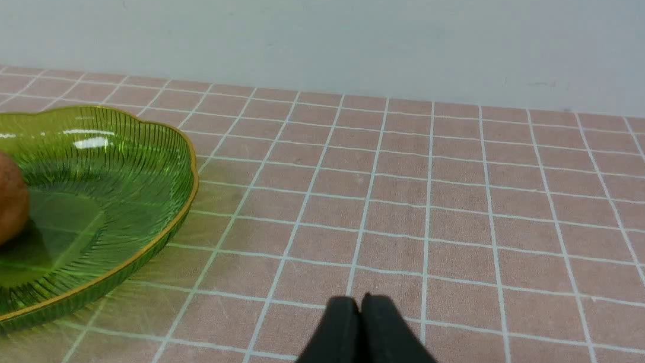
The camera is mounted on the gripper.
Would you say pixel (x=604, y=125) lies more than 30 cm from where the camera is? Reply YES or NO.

YES.

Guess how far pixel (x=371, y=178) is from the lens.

44.4 cm.

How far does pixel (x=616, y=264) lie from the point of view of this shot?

35.7 cm.

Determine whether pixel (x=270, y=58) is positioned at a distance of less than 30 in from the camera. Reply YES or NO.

YES.

